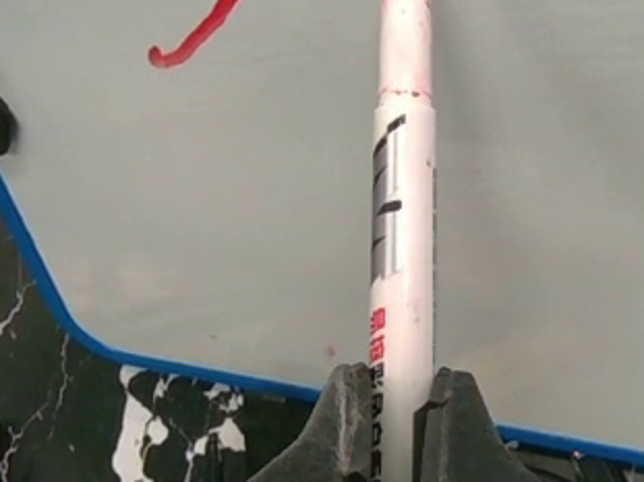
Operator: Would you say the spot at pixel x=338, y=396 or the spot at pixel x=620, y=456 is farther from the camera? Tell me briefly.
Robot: Looks like the spot at pixel x=620, y=456.
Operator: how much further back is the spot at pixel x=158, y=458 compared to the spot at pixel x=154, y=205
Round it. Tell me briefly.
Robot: Approximately 7 cm.
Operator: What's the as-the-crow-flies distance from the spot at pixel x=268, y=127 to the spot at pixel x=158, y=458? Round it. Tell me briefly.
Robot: Just about 15 cm.
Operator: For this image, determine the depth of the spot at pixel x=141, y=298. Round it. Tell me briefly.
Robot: It's 26 cm away.
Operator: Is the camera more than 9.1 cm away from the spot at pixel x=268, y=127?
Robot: Yep
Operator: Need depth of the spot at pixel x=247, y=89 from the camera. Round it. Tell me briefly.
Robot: Maybe 20 cm.
